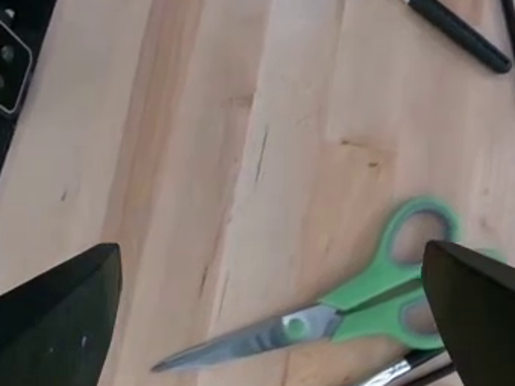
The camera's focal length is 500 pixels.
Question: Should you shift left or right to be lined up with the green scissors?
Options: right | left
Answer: right

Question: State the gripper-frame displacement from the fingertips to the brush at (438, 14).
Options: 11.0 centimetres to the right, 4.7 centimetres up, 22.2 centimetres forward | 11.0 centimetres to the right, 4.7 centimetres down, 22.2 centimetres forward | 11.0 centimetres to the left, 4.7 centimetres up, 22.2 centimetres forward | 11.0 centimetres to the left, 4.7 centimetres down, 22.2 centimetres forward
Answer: 11.0 centimetres to the right, 4.7 centimetres up, 22.2 centimetres forward

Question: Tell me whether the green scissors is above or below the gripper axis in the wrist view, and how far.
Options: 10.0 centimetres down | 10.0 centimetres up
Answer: 10.0 centimetres down

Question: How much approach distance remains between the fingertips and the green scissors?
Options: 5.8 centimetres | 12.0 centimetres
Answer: 12.0 centimetres

